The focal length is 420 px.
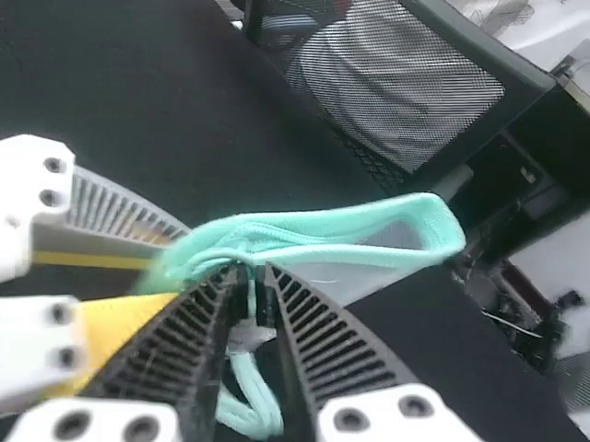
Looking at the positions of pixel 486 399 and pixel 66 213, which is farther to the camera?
pixel 486 399

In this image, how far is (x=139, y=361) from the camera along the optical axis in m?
0.09

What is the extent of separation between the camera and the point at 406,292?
440 millimetres

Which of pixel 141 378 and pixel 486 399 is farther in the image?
pixel 486 399

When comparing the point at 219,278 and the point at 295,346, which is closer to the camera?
the point at 295,346

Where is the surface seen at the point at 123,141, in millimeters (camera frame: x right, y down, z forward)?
(-160, -71, 399)

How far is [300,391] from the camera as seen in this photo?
87 millimetres

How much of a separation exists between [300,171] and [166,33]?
246 millimetres

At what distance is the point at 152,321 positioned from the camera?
10.2 cm

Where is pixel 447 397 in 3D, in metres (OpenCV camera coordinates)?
(0.145, 0.168, 0.388)

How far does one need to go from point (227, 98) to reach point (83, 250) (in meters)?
0.39

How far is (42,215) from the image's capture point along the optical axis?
124 millimetres

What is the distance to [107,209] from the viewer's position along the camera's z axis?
5.74 inches

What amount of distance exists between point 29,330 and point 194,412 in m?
0.05

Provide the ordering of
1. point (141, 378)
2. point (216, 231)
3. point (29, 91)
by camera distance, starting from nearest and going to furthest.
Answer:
point (141, 378) → point (216, 231) → point (29, 91)

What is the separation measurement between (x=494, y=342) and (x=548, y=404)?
80 mm

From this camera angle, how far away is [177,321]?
0.336 ft

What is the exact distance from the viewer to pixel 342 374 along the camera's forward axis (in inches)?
3.53

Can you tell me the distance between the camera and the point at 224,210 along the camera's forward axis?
40.2 cm

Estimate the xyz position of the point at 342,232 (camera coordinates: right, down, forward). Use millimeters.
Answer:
(22, 7, 177)

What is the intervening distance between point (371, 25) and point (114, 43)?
366 mm

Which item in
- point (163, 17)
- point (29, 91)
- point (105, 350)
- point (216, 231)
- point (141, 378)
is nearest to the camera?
point (141, 378)
